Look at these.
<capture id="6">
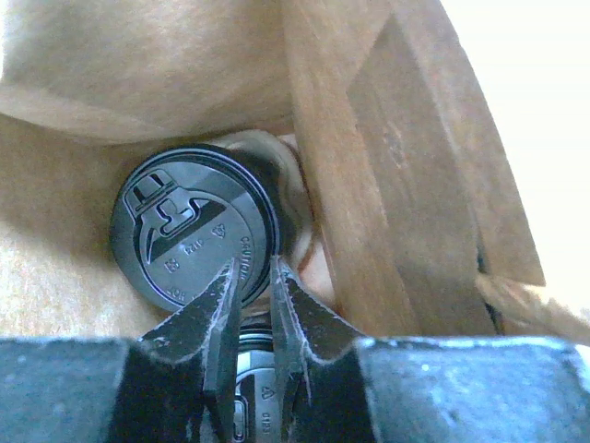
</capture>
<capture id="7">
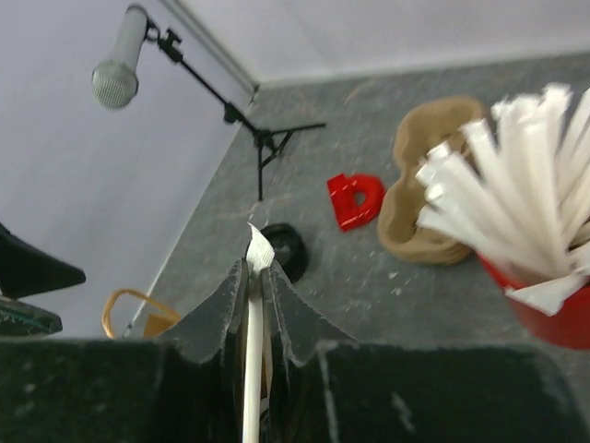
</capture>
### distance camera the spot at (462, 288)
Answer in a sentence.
The depth at the spot at (462, 288) is 18.9 in.

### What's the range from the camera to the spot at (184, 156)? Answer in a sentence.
As far as I can tell, the spot at (184, 156) is 36.4 in from the camera.

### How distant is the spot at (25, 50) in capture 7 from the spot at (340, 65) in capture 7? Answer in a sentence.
The straight-line distance between the spot at (340, 65) in capture 7 and the spot at (25, 50) in capture 7 is 22.9 in.

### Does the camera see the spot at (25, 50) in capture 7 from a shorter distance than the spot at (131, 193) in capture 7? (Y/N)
Y

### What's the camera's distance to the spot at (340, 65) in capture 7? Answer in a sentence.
The depth at the spot at (340, 65) in capture 7 is 31.5 in.

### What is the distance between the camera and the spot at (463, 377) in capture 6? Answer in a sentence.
As far as I can tell, the spot at (463, 377) in capture 6 is 1.3 in from the camera.

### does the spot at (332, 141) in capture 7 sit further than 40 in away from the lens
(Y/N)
N

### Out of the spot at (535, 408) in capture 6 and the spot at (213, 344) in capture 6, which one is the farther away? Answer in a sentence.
Of the spot at (535, 408) in capture 6 and the spot at (213, 344) in capture 6, the more remote from the camera is the spot at (213, 344) in capture 6.

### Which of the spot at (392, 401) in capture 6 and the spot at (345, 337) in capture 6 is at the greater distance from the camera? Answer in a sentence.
Of the two, the spot at (392, 401) in capture 6 and the spot at (345, 337) in capture 6, the farther is the spot at (345, 337) in capture 6.

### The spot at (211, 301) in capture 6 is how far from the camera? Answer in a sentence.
The estimated depth of the spot at (211, 301) in capture 6 from the camera is 3.9 in.

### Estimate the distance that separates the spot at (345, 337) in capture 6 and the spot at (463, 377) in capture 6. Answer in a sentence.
The distance of the spot at (345, 337) in capture 6 from the spot at (463, 377) in capture 6 is about 1.9 in.

